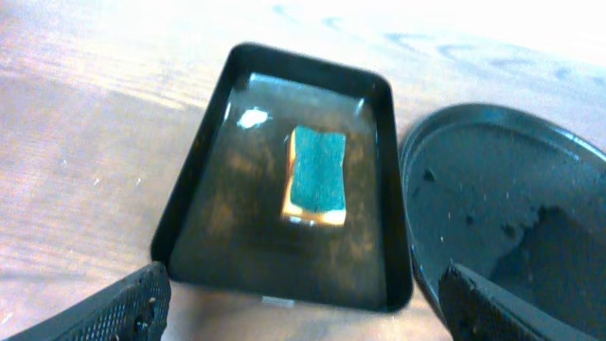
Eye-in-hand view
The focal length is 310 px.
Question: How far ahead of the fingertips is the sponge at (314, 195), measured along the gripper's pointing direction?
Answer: 154 millimeters ahead.

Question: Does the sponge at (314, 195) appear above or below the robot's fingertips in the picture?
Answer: The sponge at (314, 195) appears above the robot's fingertips in the picture.

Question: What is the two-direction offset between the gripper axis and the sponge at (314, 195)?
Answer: It's 8 millimeters right and 61 millimeters down in the gripper's frame.

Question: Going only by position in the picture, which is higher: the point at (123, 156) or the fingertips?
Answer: In the picture, the point at (123, 156) appears higher than the fingertips.

